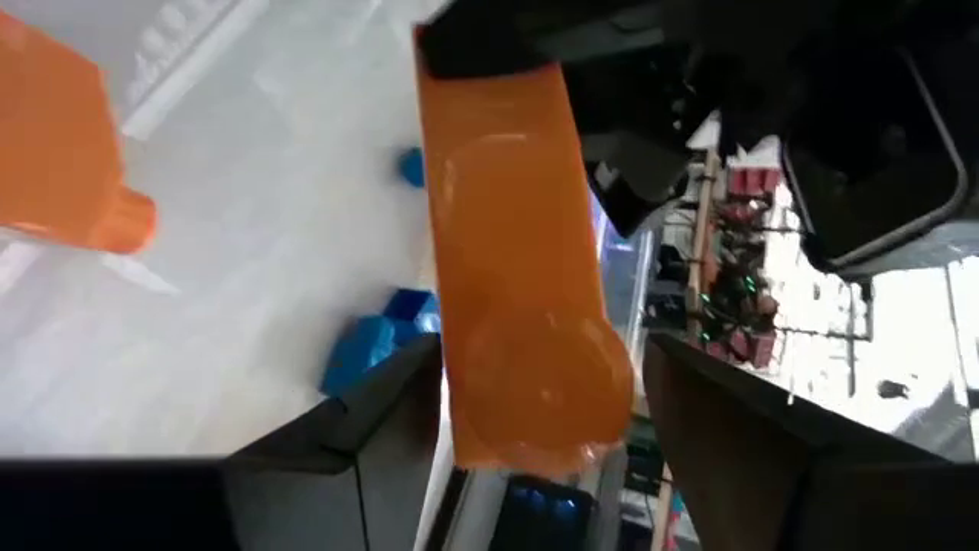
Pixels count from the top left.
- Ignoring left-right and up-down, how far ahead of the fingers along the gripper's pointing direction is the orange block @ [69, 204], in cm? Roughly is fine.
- About 7 cm, forward only.
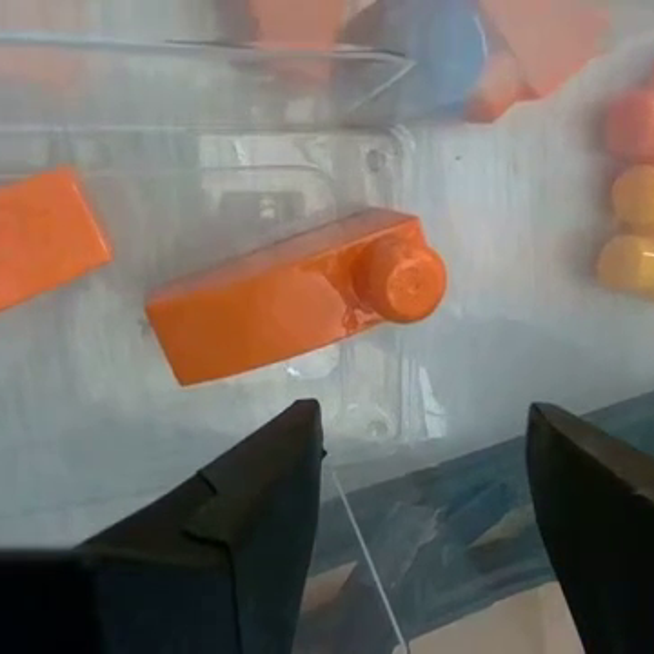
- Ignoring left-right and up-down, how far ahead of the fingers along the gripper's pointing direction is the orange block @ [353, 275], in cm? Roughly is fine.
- About 9 cm, forward only.
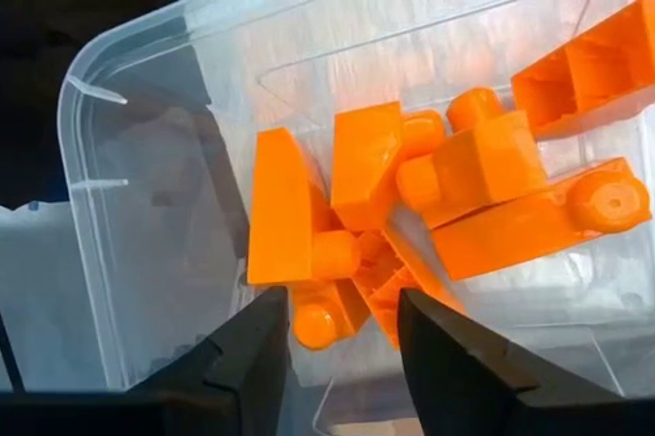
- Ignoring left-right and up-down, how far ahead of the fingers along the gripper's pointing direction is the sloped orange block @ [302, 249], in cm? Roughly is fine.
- About 10 cm, forward only.
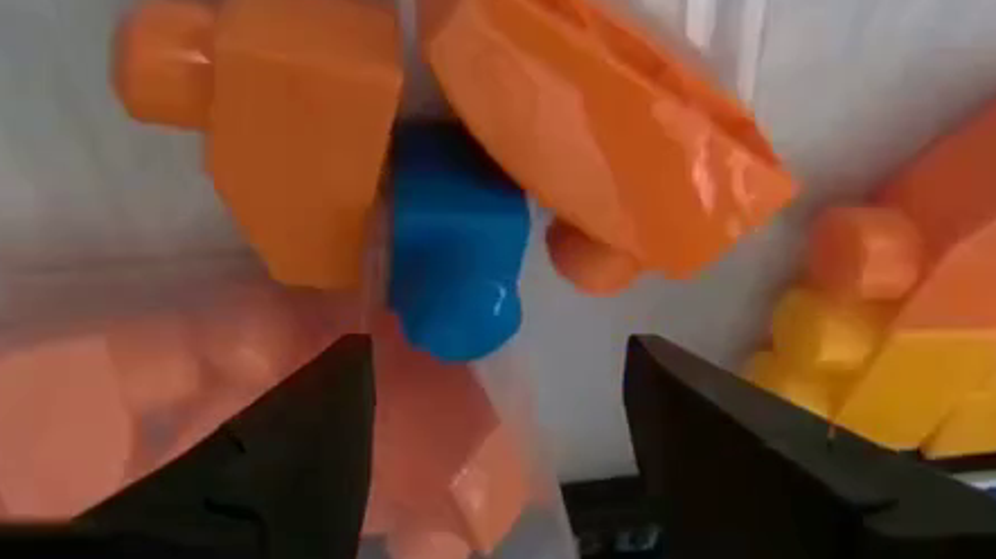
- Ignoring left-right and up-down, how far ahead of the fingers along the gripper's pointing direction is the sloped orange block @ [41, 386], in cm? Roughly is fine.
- About 7 cm, forward only.
